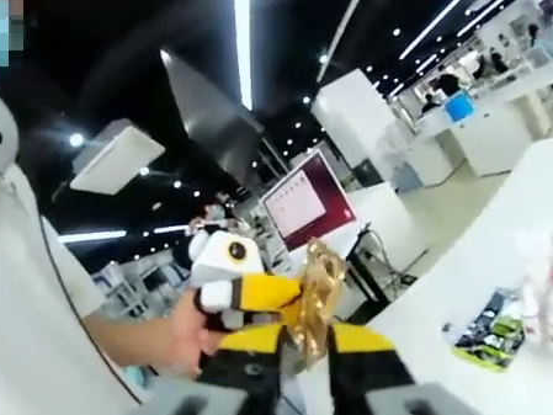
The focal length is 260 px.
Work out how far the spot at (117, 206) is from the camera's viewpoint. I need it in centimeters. 413 cm
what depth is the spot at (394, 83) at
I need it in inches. 194 in
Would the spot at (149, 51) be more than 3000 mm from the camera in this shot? No
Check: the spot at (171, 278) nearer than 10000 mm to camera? Yes
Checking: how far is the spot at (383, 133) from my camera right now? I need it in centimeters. 451 cm
